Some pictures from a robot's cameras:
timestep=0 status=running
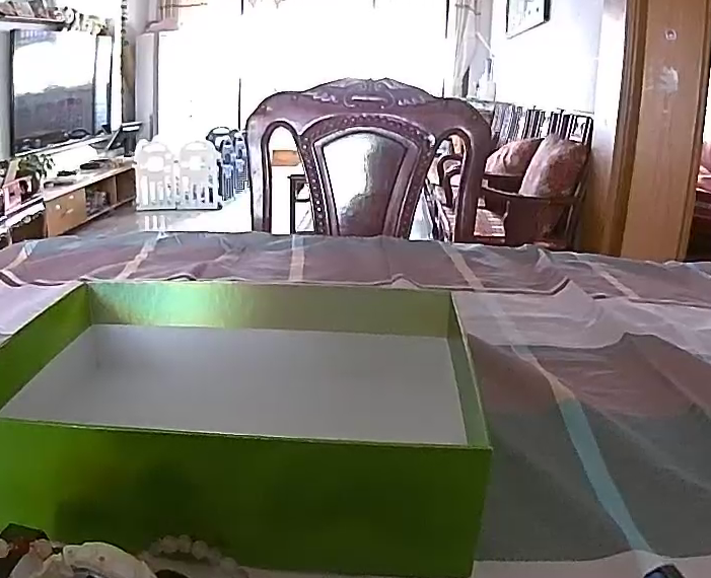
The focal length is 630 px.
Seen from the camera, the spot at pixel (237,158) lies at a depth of 529.0 cm.
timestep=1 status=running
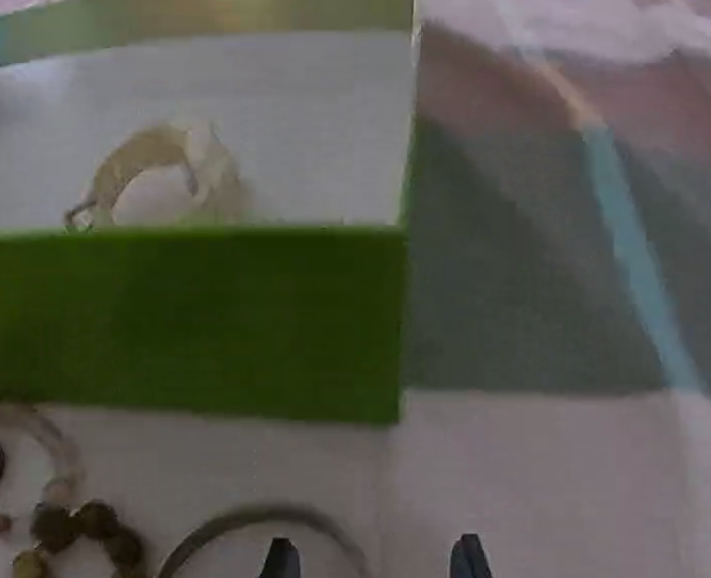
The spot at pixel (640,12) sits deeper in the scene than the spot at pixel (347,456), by 28.1 cm.
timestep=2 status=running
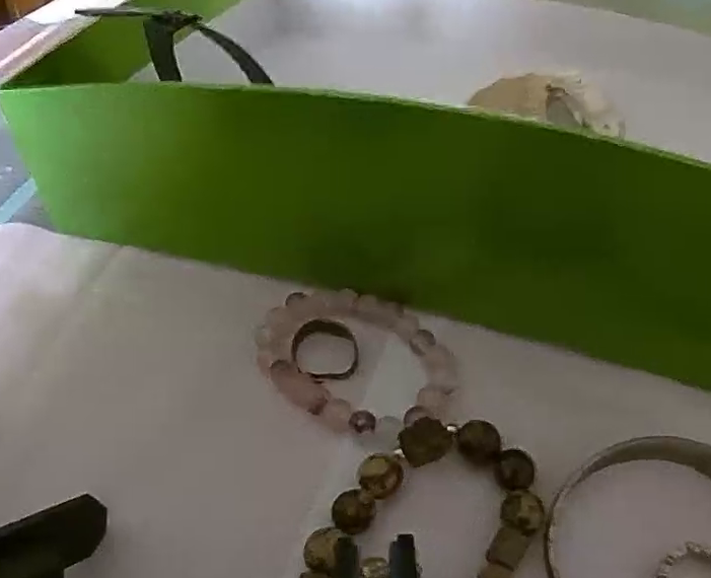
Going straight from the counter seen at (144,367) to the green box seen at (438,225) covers 10.1 cm.
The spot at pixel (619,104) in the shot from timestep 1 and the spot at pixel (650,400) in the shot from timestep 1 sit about 20.7 cm from each other.
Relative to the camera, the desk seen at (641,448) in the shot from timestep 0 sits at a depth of 37.4 cm.
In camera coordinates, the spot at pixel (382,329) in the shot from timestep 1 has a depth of 14.8 cm.
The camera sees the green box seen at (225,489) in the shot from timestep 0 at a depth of 25.3 cm.
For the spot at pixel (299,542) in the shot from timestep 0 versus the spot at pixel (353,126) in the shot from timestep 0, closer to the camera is the spot at pixel (299,542) in the shot from timestep 0.
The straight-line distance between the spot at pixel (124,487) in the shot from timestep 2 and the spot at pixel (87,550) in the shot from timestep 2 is 2.3 cm.
